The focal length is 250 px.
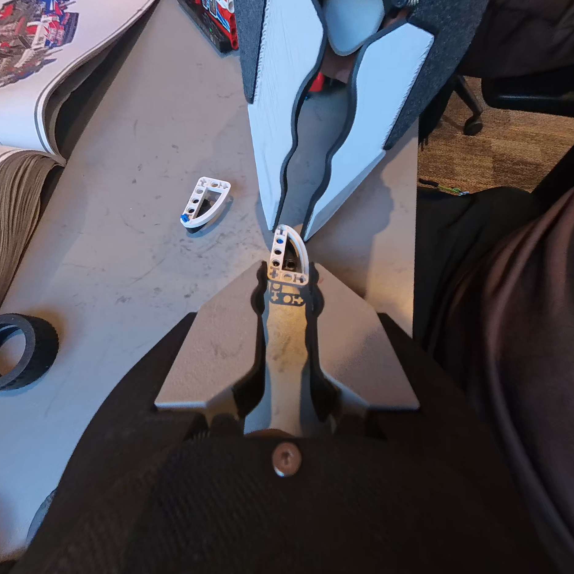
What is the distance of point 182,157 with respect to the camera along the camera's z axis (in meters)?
0.195

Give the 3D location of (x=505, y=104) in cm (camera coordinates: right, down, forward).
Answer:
(20.8, -17.3, 23.3)

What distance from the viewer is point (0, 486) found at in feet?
0.427

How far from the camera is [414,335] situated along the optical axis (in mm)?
252

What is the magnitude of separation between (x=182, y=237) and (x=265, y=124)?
0.095 metres

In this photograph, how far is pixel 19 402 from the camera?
0.142 metres

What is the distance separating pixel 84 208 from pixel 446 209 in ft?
1.144

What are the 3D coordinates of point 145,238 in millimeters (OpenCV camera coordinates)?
(-99, -34, 174)

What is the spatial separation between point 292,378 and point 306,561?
0.108 meters

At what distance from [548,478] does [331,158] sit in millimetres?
225

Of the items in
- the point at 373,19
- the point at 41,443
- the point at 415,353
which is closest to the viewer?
the point at 415,353

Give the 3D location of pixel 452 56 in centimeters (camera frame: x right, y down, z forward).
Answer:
(6.6, -9.2, 9.8)

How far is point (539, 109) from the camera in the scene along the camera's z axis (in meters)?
0.227

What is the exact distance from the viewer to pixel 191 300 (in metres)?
0.160

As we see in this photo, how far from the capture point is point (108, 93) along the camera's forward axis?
0.217m

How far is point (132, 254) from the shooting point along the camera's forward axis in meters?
0.170

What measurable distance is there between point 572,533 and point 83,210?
0.372 meters

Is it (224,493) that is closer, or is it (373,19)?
(224,493)

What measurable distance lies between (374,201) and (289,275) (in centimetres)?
9.4

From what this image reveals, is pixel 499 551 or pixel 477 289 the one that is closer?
pixel 499 551

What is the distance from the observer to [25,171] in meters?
0.167

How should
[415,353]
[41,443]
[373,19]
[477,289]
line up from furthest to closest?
[477,289] → [41,443] → [373,19] → [415,353]

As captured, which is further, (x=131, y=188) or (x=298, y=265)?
(x=131, y=188)
